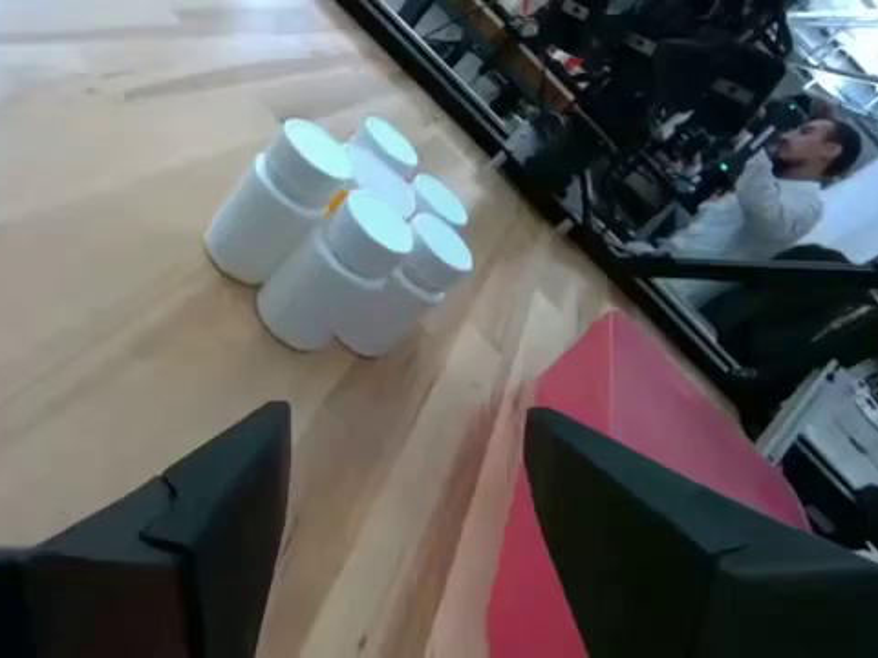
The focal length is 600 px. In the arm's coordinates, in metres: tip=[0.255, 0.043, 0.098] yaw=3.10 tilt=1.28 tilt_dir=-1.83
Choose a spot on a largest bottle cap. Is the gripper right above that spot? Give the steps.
Largest bottle cap: pixel (368, 234)
Where the gripper would land: (163, 636)
Gap right in the picture ≈ 0.016 m
Gap up in the picture ≈ 0.132 m
Picture right, in the arm's axes = (cos(yaw), sin(yaw)) = (cos(3.10), sin(3.10)) = (-0.999, 0.042)
Picture up, in the arm's axes = (-sin(yaw), cos(yaw)) = (-0.042, -0.999)
Move = gap right · picture right + gap up · picture up = 0.016 · (-0.999, 0.042) + 0.132 · (-0.042, -0.999) = (-0.022, -0.131) m
Goal = tip + move = (0.255, 0.043) + (-0.022, -0.131) = (0.233, -0.088) m
Distance to move = √((-0.022)² + (-0.131)²) = 0.133 m
Lined up (within 0.02 m)? 0.133 ≥ 0.02, so no
